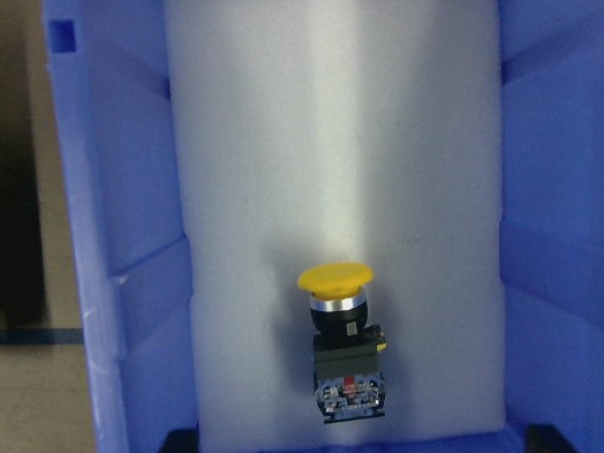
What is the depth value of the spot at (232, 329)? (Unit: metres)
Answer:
Roughly 0.295 metres
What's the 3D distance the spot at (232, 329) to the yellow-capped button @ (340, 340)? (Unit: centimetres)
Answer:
Roughly 6.5 centimetres
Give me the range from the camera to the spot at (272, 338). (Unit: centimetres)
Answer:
Roughly 29.6 centimetres
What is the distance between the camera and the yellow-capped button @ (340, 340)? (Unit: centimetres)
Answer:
Roughly 26.5 centimetres
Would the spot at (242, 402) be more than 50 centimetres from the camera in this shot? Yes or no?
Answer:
No
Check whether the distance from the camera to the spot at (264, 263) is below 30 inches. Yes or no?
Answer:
Yes
